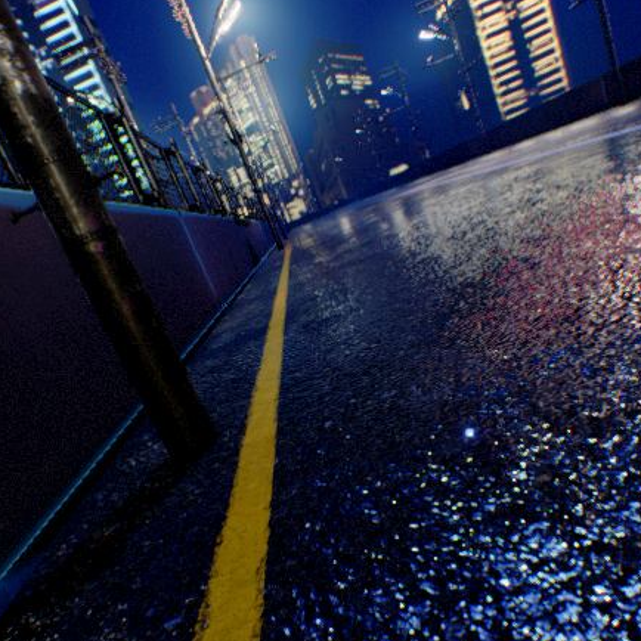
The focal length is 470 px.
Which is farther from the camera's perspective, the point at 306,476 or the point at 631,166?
the point at 631,166

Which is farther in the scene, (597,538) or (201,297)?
(201,297)

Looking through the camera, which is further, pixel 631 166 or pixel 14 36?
pixel 631 166

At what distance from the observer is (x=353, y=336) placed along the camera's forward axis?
100 inches

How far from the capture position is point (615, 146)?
6371 mm

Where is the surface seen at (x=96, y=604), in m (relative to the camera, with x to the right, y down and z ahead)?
(-0.55, 0.70, 1.10)

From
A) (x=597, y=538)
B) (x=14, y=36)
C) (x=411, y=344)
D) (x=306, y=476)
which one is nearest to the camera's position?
(x=597, y=538)

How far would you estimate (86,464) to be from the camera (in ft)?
6.35

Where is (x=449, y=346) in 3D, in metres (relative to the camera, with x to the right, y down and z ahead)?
(0.50, 0.11, 1.88)

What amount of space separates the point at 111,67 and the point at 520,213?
1674 centimetres

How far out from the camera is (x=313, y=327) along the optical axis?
312cm

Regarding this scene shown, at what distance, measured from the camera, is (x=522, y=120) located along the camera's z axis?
1013 inches

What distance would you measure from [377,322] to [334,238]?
893 centimetres

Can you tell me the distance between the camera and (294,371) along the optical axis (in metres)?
2.34

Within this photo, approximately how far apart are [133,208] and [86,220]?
2788 mm

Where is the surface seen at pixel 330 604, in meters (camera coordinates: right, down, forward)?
(0.02, 0.53, 0.85)

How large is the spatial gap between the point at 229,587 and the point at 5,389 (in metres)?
1.30

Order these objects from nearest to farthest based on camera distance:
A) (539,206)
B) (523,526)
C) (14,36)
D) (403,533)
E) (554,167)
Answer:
1. (523,526)
2. (403,533)
3. (14,36)
4. (539,206)
5. (554,167)

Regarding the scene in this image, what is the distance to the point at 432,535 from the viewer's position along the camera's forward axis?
0.93 metres

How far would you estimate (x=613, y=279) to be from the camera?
190cm

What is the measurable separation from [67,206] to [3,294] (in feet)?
2.25

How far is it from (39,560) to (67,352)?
1096 mm

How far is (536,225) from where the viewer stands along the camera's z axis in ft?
11.5
